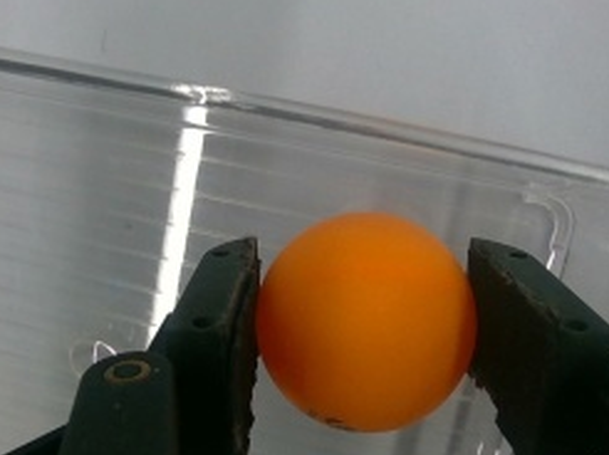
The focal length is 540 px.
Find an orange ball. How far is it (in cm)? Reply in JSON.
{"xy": [365, 315], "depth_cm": 7.6}
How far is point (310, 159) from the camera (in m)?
0.153
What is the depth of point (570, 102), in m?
0.142
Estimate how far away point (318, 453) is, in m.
0.167
